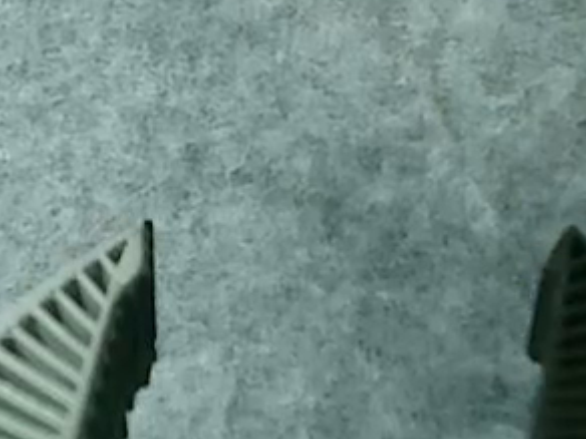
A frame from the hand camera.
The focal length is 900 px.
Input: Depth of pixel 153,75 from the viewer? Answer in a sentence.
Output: Judging by eye, pixel 153,75 is 18.8 centimeters from the camera.
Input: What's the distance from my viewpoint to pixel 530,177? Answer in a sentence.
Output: From where the picture was taken, pixel 530,177 is about 17.7 centimeters away.
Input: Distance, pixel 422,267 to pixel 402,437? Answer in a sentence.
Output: Measured in 3D, the distance from pixel 422,267 to pixel 402,437 is 3.2 centimeters.
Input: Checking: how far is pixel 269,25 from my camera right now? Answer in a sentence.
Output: The distance from the camera to pixel 269,25 comes out to 18.6 centimeters.
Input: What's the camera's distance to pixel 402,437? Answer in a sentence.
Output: Seen from the camera, pixel 402,437 lies at a depth of 17.4 centimeters.
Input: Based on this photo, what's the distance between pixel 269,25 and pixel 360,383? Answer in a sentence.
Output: The 3D distance between pixel 269,25 and pixel 360,383 comes to 7.4 centimeters.
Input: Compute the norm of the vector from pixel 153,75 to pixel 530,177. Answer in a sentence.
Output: Between pixel 153,75 and pixel 530,177, the distance is 7.9 centimeters.
